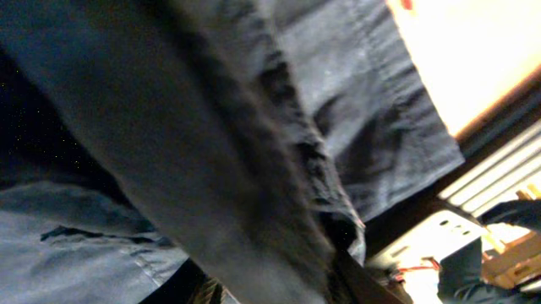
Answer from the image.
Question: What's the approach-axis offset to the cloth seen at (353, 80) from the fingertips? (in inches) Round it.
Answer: Approximately 2 in.

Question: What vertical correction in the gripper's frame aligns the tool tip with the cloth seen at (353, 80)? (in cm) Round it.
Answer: 5 cm up.

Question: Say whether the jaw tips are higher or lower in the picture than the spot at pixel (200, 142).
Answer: Lower.

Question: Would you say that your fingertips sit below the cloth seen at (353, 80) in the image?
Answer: Yes.

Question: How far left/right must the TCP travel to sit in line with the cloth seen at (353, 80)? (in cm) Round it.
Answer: 4 cm to the right.

